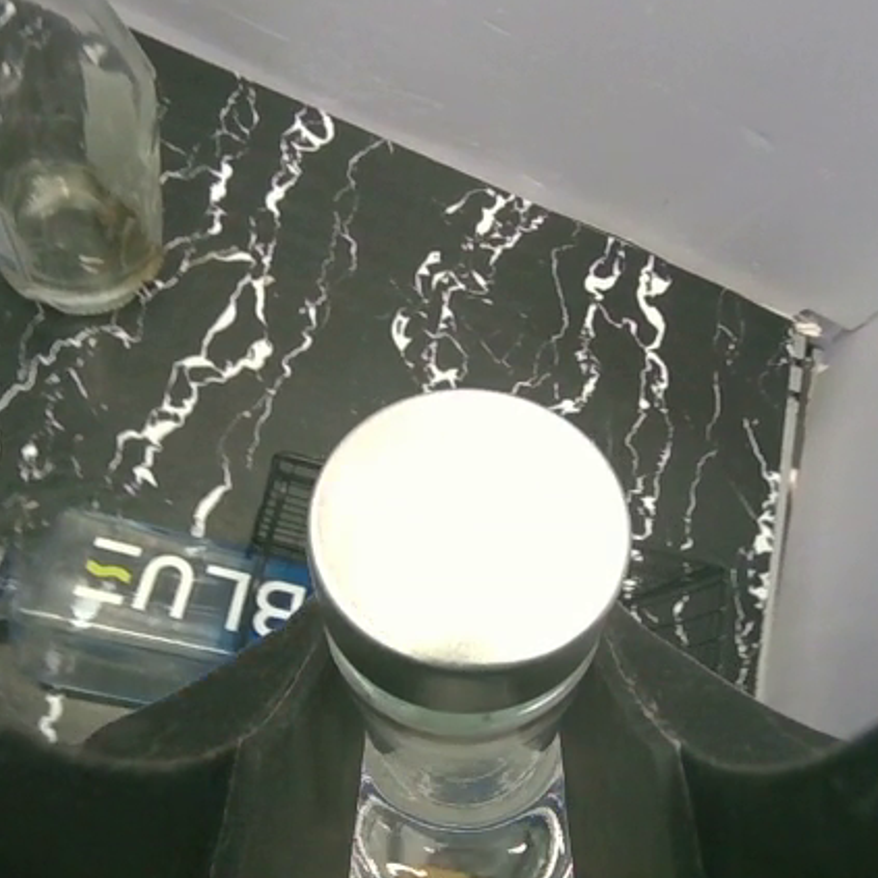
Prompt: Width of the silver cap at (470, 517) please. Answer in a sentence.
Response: From the image, the width of the silver cap at (470, 517) is estimated at 0.035 m.

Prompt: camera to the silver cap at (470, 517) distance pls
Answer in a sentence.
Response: From the lens, the silver cap at (470, 517) is about 0.091 m away.

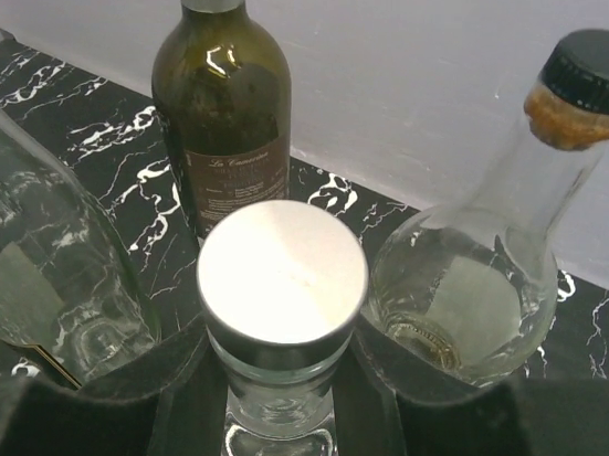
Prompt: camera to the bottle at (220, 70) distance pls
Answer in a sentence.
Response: From the lens, the bottle at (220, 70) is about 0.202 m away.

